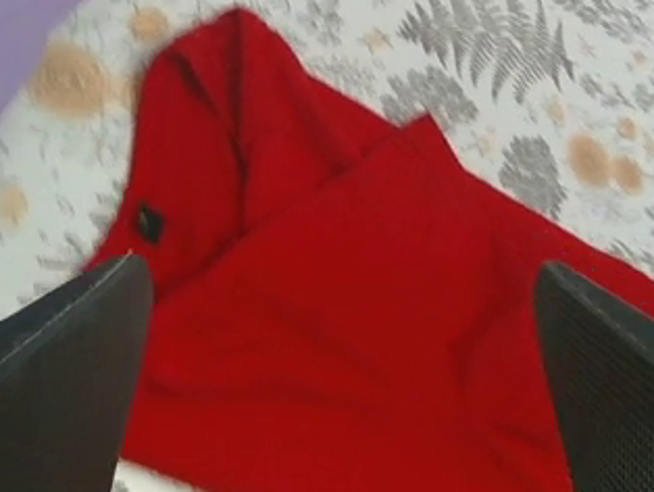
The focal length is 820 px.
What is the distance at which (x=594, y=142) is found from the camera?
57.7cm

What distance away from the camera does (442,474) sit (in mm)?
437

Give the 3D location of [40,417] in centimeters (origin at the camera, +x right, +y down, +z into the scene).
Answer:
(-3.5, 2.1, 10.3)

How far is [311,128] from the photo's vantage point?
436 mm

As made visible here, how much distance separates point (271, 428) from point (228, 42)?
0.195 metres

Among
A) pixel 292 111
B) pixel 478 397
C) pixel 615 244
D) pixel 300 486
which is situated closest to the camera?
pixel 300 486

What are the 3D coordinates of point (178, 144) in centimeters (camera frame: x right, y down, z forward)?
(-7.4, -5.0, 40.4)

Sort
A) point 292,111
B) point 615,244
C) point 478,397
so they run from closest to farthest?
point 292,111 → point 478,397 → point 615,244

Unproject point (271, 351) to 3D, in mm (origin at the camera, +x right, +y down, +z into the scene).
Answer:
(-26, 50, 397)

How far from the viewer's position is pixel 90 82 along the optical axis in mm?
393

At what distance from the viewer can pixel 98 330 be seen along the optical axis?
4.93 inches

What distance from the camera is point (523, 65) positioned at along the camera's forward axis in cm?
55.6

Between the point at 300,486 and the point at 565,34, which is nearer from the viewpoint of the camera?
the point at 300,486

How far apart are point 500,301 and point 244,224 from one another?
0.164m

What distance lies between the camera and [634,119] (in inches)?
23.86

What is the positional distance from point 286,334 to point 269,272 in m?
0.031

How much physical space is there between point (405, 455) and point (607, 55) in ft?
1.165

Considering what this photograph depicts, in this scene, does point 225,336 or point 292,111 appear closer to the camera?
point 225,336

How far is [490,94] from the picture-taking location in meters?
0.533

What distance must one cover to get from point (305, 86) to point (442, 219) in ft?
0.363

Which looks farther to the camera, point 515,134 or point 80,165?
point 515,134

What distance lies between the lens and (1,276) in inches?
13.96

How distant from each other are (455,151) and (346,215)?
109mm
